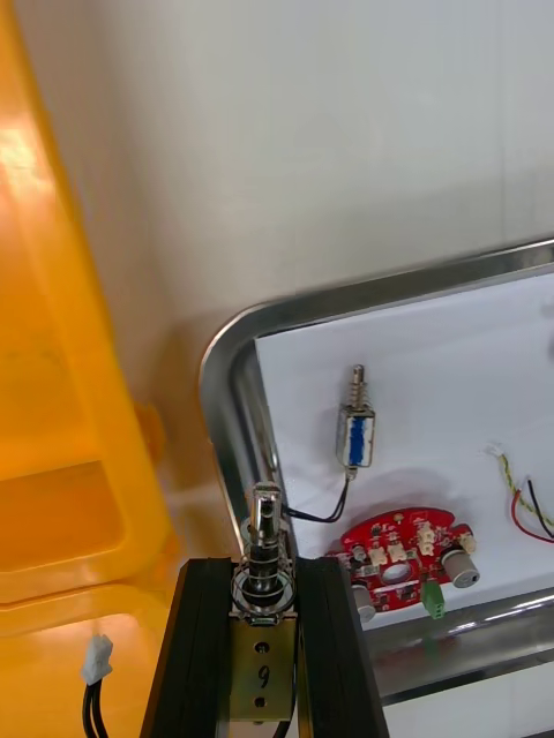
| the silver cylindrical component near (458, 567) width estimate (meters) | 0.015 |
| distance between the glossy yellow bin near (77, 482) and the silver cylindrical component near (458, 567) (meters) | 0.211 |
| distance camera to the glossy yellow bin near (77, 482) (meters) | 0.223 |
